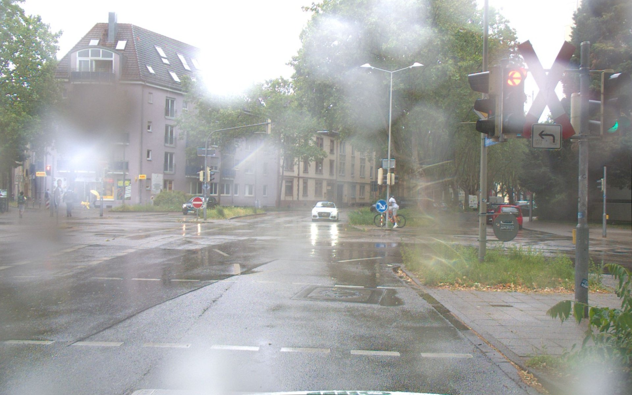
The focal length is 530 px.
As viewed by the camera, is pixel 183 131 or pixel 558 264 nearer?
pixel 558 264

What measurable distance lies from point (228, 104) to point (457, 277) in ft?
151

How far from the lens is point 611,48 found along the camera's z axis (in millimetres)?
6723

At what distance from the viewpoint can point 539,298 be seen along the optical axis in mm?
7968

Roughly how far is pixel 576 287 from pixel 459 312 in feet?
10.2

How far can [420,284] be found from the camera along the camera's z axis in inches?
369

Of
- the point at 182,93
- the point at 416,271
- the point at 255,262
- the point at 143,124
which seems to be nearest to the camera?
the point at 416,271

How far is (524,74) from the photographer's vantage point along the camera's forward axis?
7.00 m

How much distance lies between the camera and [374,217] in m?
32.6

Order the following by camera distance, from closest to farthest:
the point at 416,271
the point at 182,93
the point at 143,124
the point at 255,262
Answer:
the point at 416,271, the point at 255,262, the point at 143,124, the point at 182,93

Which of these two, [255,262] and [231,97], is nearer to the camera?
[255,262]

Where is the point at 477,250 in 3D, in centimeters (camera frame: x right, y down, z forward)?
(347, 119, 1184)

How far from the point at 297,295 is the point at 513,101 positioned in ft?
13.4

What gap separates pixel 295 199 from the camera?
76.6 metres

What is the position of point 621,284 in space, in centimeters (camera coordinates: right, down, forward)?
(527, 150, 933)

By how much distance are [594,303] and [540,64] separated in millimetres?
3512

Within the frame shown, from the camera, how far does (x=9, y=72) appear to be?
38508mm

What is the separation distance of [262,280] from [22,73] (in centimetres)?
3443

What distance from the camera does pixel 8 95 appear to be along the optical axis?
36797mm

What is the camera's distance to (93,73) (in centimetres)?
5167

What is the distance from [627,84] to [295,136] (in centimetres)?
5867

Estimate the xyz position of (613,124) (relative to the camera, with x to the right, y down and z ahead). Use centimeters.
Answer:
(377, -85, 684)
